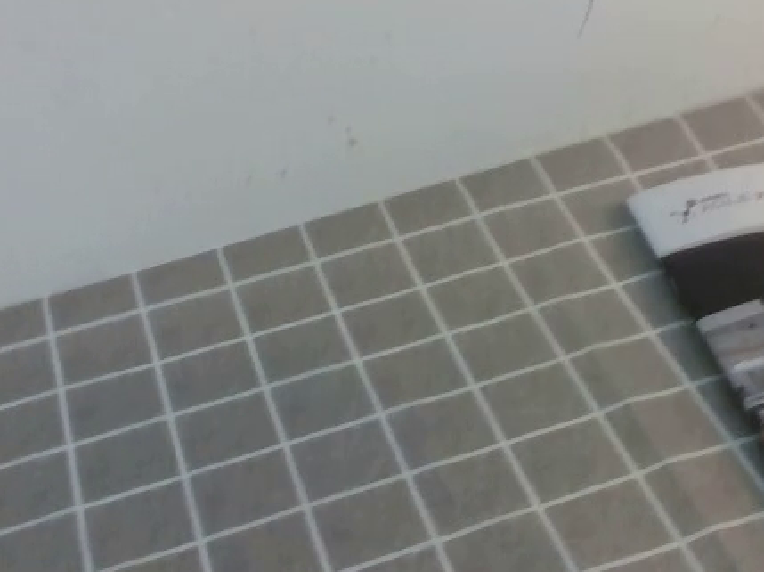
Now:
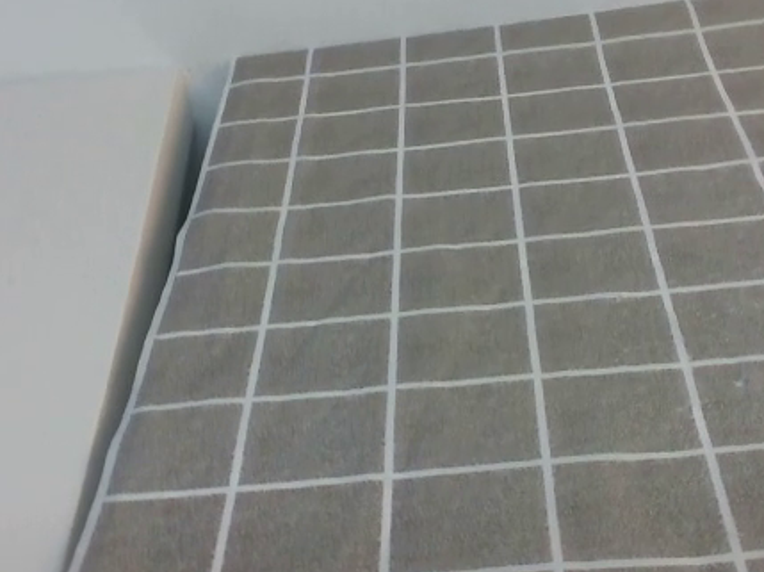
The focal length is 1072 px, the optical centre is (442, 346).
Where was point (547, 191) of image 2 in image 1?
[215, 476]
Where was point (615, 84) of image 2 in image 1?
[254, 336]
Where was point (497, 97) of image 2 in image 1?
[150, 364]
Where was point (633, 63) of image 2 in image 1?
[267, 306]
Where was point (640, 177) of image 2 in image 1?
[292, 446]
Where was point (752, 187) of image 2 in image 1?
[384, 446]
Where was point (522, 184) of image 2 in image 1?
[191, 472]
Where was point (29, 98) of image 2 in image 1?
out of view
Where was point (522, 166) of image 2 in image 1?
[188, 449]
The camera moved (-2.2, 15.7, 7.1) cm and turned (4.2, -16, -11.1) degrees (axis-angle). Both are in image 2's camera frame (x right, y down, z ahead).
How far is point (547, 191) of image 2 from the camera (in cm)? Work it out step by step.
Match in image 1: (215, 476)
Lens distortion: small
With the camera's turn undone = (215, 476) rotated by (-4.2, 16, 11.1) degrees = (487, 536)
Parallax in y = 536 − 191 = 345 px
Pixels from centre = 536 − 346 = 190 px
Depth = (focal length × move down − pixels from centre × move ahead) ÷ parallax = (1072 × 15.7 − 190 × 7.1) ÷ 345 = (16830.4 − 1349) ÷ 345 = 15481.4 ÷ 345 = 44.9 cm
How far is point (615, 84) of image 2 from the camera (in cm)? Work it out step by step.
Match in image 1: (254, 336)
Lens distortion: small
With the camera's turn undone = (254, 336) rotated by (-4.2, 16, 11.1) degrees = (552, 408)
Parallax in y = 408 − 84 = 324 px
Pixels from centre = 408 − 346 = 62 px
Depth = (focal length × move down − pixels from centre × move ahead) ÷ parallax = (1072 × 15.7 − 62 × 7.1) ÷ 324 = (16830.4 − 440.2) ÷ 324 = 16390.2 ÷ 324 = 50.6 cm
